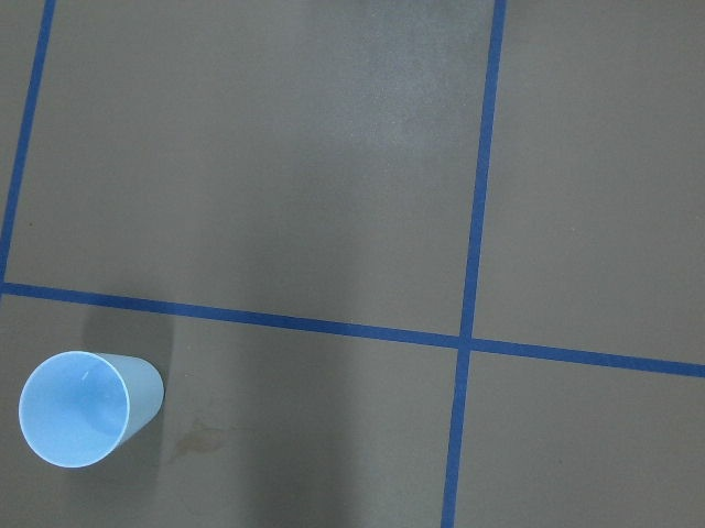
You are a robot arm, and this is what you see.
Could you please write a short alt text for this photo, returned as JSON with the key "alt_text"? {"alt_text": "A light blue cup on a grey surface marked with crossing blue lines"}
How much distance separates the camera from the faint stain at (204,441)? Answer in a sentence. That's 41.7cm.
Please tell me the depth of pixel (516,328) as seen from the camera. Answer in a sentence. It's 41.4cm away.
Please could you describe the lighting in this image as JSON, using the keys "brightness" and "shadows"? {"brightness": "somewhat dim", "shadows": "soft"}
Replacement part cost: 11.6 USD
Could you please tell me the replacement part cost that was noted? The replacement part cost is 11.6 USD.
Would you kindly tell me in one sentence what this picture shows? The picture shows a pale blue cup at the lower left of a grey surface divided by blue lines.
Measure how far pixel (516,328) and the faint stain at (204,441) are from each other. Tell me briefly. approx 27.2cm
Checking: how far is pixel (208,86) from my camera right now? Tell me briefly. Maybe 44.4cm.
